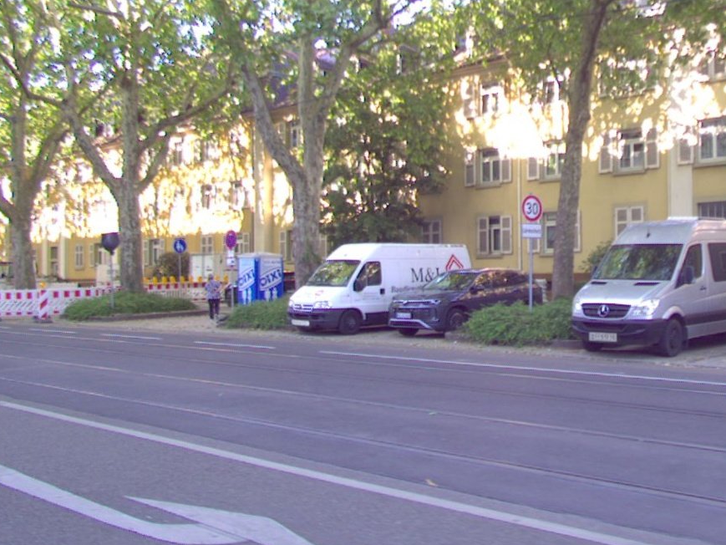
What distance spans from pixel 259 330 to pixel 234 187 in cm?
2588

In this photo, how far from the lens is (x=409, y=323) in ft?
64.6

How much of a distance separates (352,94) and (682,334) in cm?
2377

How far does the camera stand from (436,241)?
1485 inches

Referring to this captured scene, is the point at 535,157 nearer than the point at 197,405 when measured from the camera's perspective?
No

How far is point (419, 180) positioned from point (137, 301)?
12.0 m

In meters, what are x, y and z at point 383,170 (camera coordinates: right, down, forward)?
(0.94, -4.17, 35.39)

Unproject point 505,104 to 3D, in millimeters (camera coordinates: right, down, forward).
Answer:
(5966, -6910, 34606)

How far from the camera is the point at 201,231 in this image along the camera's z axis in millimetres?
51619

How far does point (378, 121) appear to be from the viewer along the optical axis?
3425cm

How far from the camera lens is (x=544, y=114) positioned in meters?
33.0

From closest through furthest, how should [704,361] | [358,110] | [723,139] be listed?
[704,361], [723,139], [358,110]

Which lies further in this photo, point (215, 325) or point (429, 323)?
point (215, 325)

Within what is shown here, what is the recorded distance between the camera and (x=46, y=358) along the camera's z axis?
1861 centimetres

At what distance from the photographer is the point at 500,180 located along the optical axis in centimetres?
3477

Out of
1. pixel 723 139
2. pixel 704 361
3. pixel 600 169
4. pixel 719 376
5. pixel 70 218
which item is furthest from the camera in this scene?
pixel 70 218

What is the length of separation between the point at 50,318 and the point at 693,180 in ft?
82.9

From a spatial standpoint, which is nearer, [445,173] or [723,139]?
[723,139]

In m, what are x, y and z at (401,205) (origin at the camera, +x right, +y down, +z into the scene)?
(1.87, -3.07, 39.25)

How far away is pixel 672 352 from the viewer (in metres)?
14.6

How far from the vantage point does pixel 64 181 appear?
2569 inches

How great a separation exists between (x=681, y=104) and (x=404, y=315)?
14896mm

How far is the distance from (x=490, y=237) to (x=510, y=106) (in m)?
5.50
